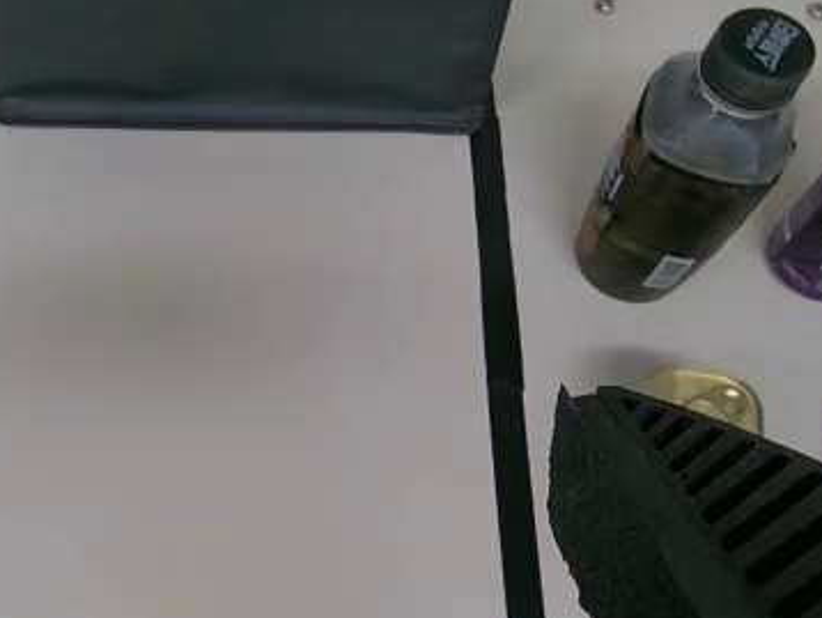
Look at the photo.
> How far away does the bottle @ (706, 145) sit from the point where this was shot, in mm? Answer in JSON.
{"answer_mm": 385}
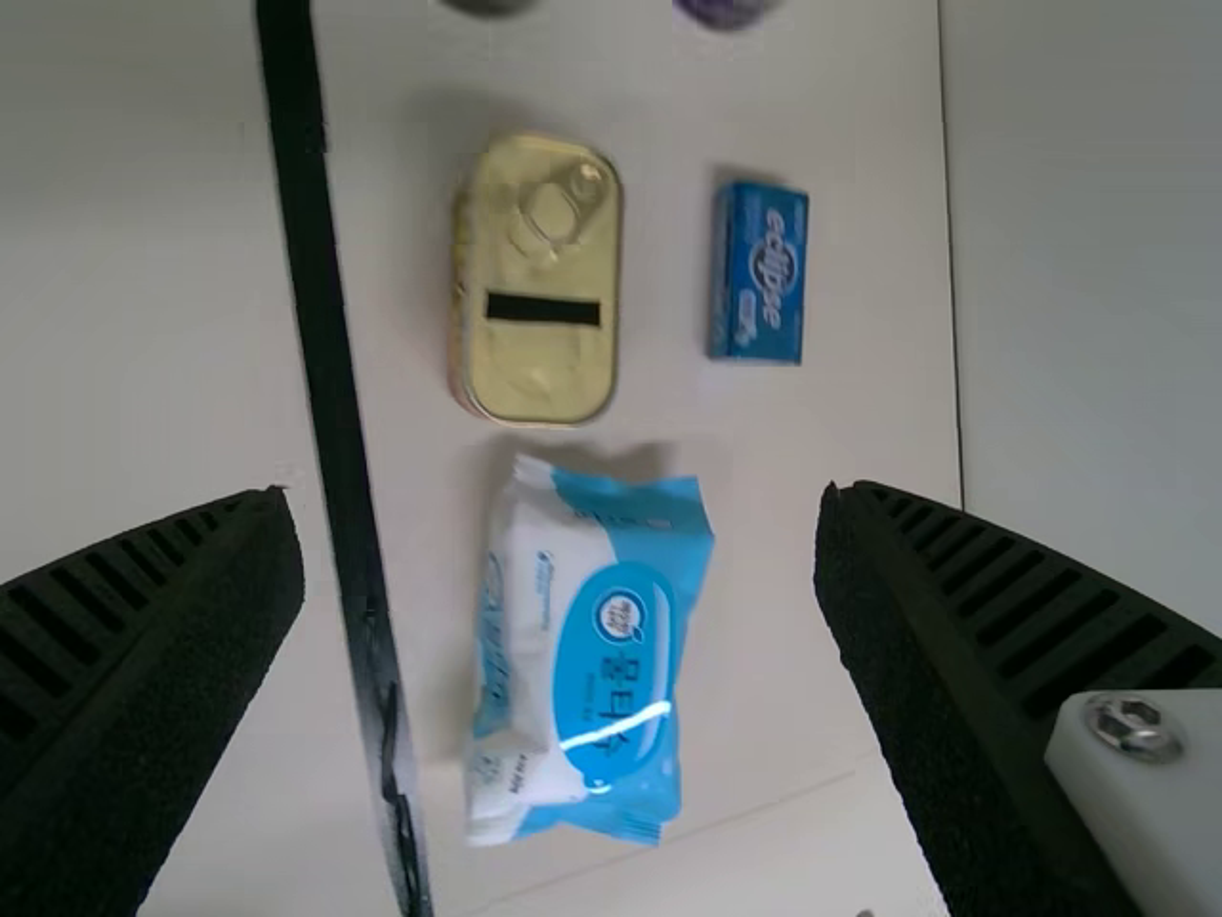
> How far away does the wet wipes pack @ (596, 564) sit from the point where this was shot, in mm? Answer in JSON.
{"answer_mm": 281}
